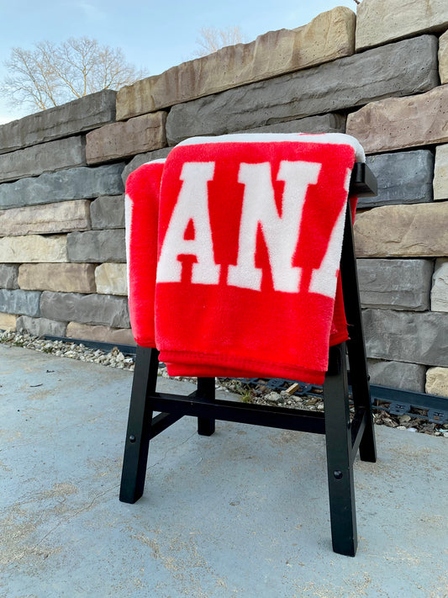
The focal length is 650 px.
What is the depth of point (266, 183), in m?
1.057
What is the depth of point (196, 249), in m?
1.105
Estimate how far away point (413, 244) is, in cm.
160.5
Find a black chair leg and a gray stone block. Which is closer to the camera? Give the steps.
Black chair leg: at (355, 343), depth ≈ 133.0 cm
Gray stone block: at (313, 91), depth ≈ 173.4 cm
Compare the depths: 133.0 < 173.4
Answer: black chair leg
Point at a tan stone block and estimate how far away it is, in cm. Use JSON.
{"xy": [243, 63], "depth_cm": 185.3}
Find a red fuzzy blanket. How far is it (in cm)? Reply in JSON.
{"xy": [245, 255], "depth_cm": 108.1}
